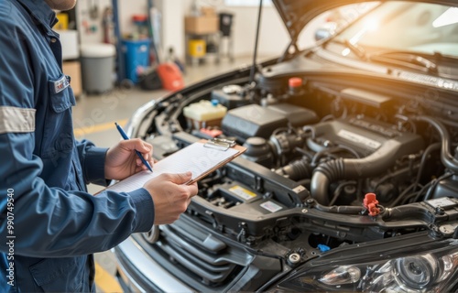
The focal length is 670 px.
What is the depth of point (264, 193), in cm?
161.2
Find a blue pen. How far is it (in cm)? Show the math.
Pixel: (136, 151)
Edges: (114, 122), (151, 171)
Span in the image = sqrt((151 - 114)^2 + (171 - 122)^2) = 61 px
True span: about 13.3 cm
Depth = focal length * true span / span in the image = 670 * 13.3 / 61 = 146.1 cm
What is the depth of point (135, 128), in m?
1.932
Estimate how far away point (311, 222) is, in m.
1.478
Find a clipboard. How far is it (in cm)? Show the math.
Pixel: (186, 162)
Edges: (107, 189), (245, 147)
Span in the image = sqrt((245 - 107)^2 + (189 - 147)^2) = 144 px
True span: about 31.2 cm
Depth = focal length * true span / span in the image = 670 * 31.2 / 144 = 145.2 cm
